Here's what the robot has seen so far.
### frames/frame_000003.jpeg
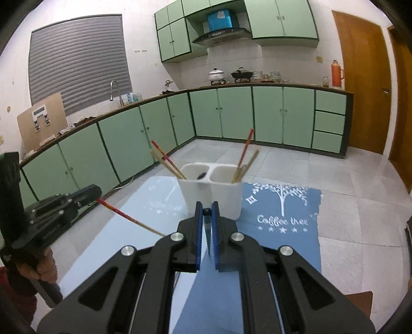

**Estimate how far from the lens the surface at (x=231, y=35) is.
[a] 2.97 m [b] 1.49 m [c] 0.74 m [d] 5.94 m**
b

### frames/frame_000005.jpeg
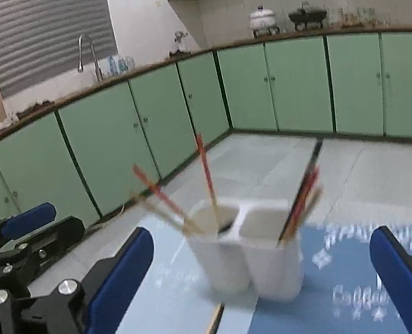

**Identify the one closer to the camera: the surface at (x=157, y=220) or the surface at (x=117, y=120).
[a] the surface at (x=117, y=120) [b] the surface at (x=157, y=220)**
b

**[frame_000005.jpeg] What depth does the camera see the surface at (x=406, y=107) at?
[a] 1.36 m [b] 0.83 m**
a

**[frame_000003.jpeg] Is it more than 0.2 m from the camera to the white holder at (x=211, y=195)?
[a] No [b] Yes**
b

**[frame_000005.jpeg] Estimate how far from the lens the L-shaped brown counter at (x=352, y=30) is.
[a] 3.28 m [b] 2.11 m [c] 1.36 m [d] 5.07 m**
c

